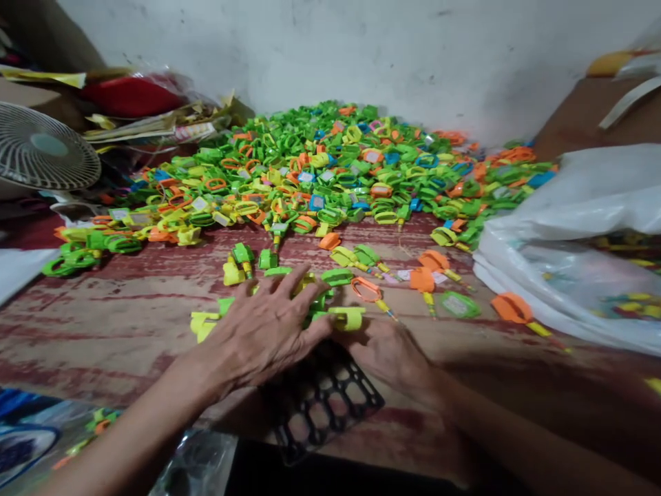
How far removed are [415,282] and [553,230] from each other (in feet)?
0.793

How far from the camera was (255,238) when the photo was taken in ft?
1.683

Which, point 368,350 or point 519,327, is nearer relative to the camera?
point 368,350

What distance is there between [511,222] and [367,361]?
386 mm

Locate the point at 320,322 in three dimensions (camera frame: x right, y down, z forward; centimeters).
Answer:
(-1.0, 9.1, 19.9)

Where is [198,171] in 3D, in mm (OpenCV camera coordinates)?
(-437, -334, 692)

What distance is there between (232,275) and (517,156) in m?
1.206

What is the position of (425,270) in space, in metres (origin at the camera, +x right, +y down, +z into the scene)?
(0.159, 0.050, 0.376)

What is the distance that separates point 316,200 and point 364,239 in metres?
0.182

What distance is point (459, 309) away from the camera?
34.4 centimetres

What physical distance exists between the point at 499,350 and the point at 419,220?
39.8 centimetres

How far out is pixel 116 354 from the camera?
0.293 meters

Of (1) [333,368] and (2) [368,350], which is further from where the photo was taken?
(1) [333,368]

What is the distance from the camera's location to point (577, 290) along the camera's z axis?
15.78 inches

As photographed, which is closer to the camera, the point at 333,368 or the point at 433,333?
the point at 333,368

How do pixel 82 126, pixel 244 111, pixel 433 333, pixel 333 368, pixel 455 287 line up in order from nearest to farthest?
pixel 333 368, pixel 433 333, pixel 455 287, pixel 82 126, pixel 244 111

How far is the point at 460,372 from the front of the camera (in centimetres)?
28.6

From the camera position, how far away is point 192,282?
1.304ft

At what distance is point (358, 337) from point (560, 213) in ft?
1.375

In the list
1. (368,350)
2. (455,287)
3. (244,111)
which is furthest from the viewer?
(244,111)

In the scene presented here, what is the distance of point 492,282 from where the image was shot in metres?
0.392

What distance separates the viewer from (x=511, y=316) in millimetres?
352

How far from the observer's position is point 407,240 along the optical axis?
0.516 m
